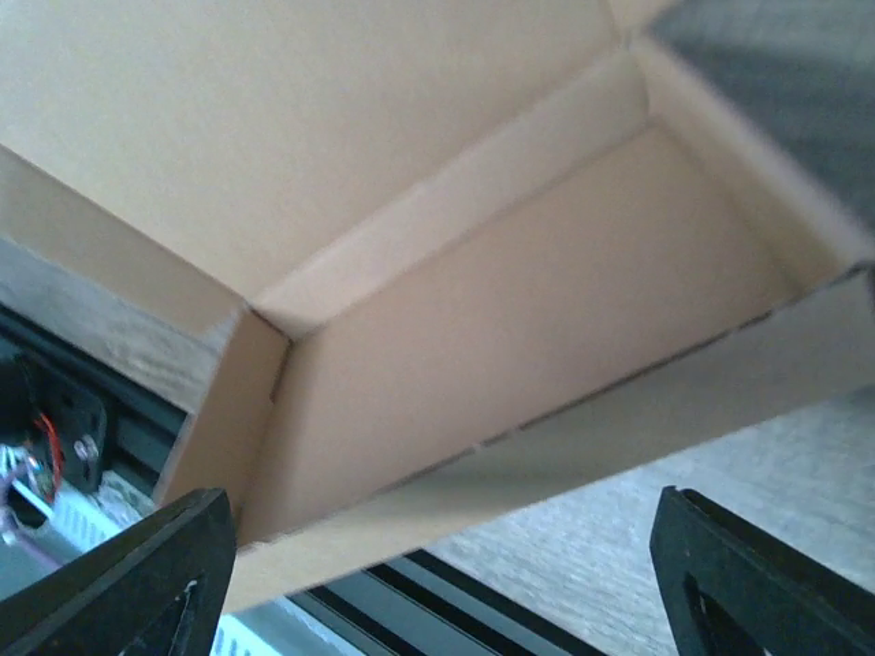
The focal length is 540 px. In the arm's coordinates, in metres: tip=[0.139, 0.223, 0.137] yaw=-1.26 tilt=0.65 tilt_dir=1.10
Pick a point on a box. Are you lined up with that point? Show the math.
Box: at (479, 219)
Going straight down, the gripper lands at: (599, 419)
Offset right in the picture ~ -0.048 m
Offset up in the picture ~ 0.080 m
Picture right, in the arm's axes = (cos(yaw), sin(yaw)) = (cos(-1.26), sin(-1.26)) = (0.306, -0.952)
Picture up, in the arm's axes = (-sin(yaw), cos(yaw)) = (0.952, 0.306)
Move = offset right * picture right + offset up * picture up = -0.048 * (0.306, -0.952) + 0.080 * (0.952, 0.306) = (0.061, 0.070) m
Goal = tip + move = (0.139, 0.223) + (0.061, 0.070) = (0.200, 0.293) m
Distance to move = sqrt(0.061**2 + 0.070**2) = 0.093 m
Lined up (within 0.02 m)? 0.093 >= 0.02, so no
